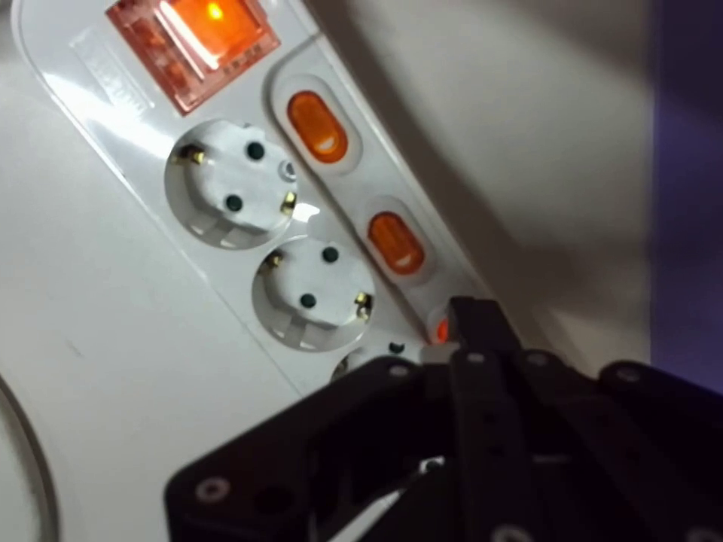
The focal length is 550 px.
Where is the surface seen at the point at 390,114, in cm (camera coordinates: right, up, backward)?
(1.0, 5.4, -19.1)

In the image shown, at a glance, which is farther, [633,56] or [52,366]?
[52,366]

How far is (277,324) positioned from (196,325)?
5.8 centimetres

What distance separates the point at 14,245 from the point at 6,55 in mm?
70

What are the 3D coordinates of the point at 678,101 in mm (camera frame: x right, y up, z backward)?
(107, 57, -184)

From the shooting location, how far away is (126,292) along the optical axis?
0.731 feet

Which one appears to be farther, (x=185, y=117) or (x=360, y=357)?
(x=360, y=357)

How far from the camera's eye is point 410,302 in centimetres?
18.0

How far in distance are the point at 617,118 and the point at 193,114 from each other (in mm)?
139

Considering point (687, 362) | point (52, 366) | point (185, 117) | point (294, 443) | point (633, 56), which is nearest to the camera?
point (294, 443)

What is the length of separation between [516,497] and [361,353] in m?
0.111

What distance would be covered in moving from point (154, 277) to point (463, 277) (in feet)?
0.399

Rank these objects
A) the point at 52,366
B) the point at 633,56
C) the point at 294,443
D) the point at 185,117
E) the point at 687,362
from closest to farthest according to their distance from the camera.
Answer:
the point at 294,443, the point at 185,117, the point at 633,56, the point at 687,362, the point at 52,366

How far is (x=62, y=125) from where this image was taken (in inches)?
7.90

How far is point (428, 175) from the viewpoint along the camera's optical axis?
0.198m

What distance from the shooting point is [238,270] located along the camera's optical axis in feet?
0.575

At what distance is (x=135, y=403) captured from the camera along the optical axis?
0.790 feet

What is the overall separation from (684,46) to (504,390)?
0.465 feet

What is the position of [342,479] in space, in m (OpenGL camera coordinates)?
(-0.004, -0.040, -0.106)

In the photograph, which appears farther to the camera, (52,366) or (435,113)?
(52,366)

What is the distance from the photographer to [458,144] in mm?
194

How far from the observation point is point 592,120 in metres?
0.189

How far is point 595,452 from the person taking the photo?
3.48 inches
